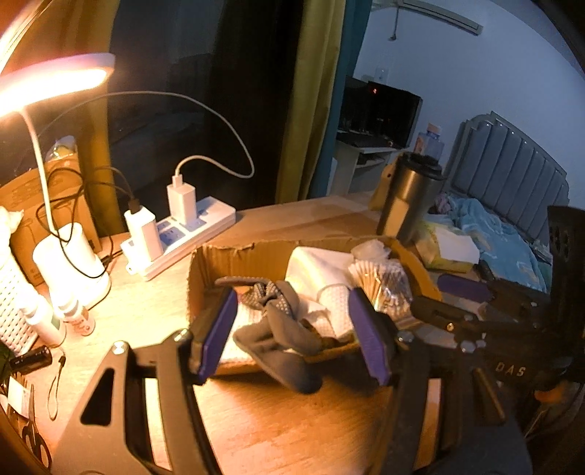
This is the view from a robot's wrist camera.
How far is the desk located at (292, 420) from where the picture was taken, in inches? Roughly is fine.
6 in.
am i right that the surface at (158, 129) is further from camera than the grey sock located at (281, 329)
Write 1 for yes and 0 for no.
1
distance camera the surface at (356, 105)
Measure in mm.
1354 mm.
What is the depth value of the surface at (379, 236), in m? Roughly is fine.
0.28 m.
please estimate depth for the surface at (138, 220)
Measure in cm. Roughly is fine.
22 cm.
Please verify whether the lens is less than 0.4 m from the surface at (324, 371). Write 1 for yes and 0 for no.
1
